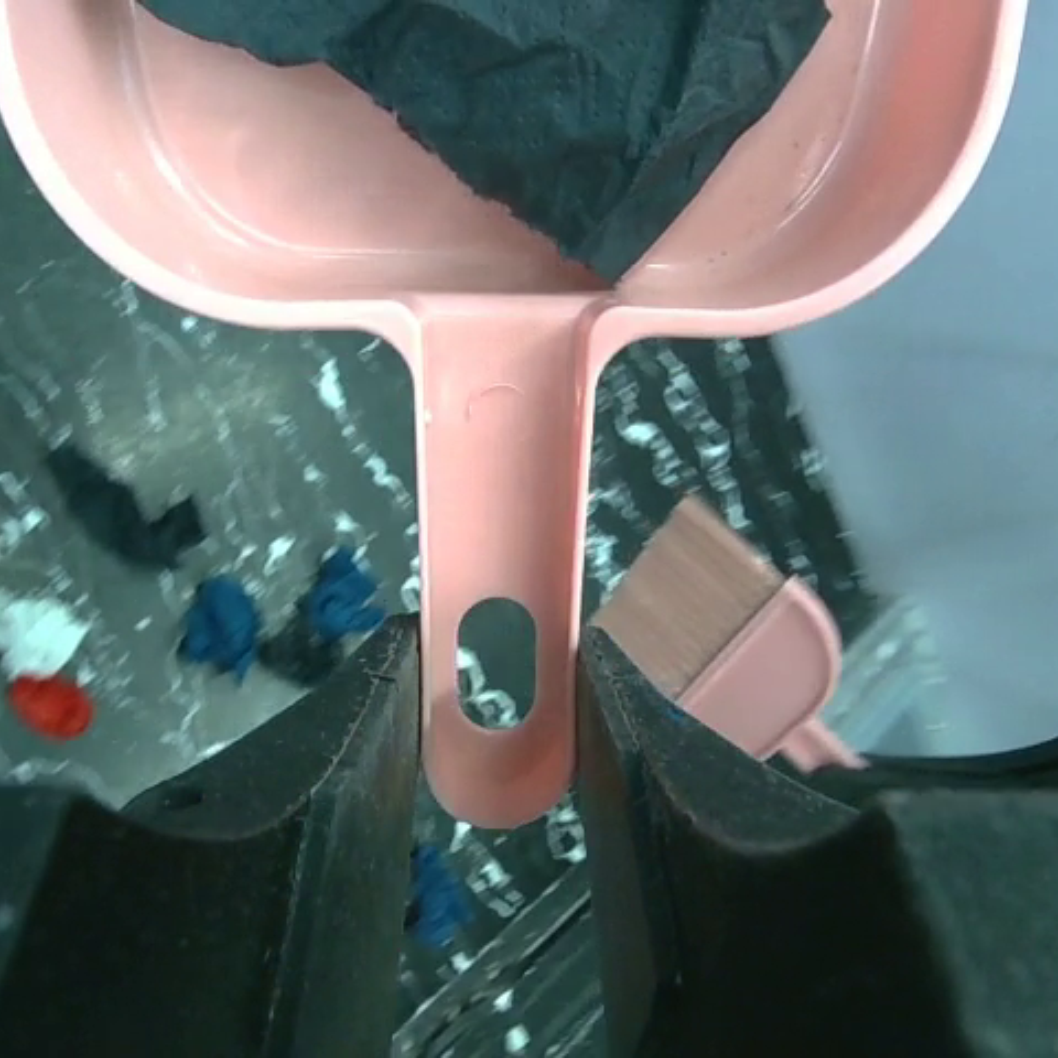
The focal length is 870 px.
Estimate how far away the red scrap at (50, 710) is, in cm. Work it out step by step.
Physical span ≈ 2.9 cm
Edges: (50, 677), (50, 737)
Span in the image = 737 - 677 = 60 px
Distance = focal length * physical span / span in the image = 870 * 2.9 / 60 = 42.0 cm
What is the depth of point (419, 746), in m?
0.138
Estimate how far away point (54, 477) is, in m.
0.426
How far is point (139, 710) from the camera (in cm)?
44.3
